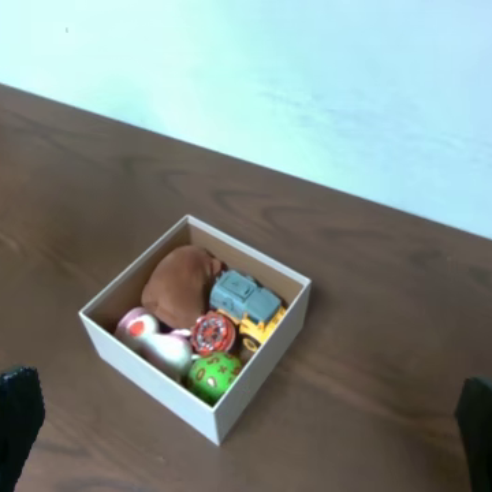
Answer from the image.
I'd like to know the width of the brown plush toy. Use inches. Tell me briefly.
roughly 2.8 in
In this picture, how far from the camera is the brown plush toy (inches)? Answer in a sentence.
The depth is 21.2 in.
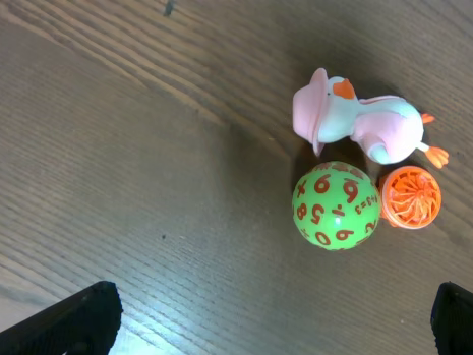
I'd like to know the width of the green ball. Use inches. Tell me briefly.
roughly 2.4 in
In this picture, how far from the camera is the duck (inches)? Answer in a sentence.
The depth is 9.8 in.
